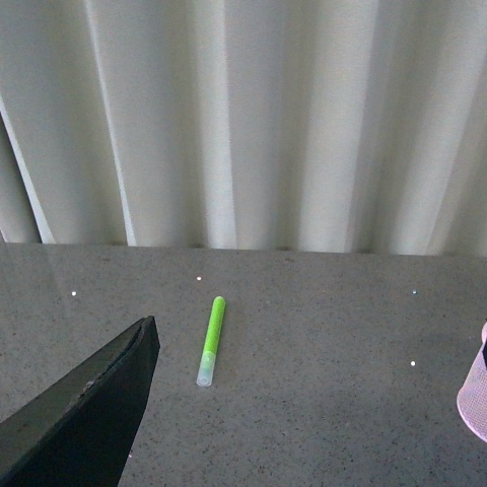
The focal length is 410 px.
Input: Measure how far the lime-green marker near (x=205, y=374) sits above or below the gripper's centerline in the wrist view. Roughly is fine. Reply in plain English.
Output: Aligning the fingers with the lime-green marker, as seen in the wrist camera, takes a vertical move of 27cm down.
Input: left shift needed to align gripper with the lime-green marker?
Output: Yes.
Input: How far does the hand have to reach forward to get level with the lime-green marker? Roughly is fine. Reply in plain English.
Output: The forward distance from the fingertips along the tool axis to the lime-green marker is 23cm.
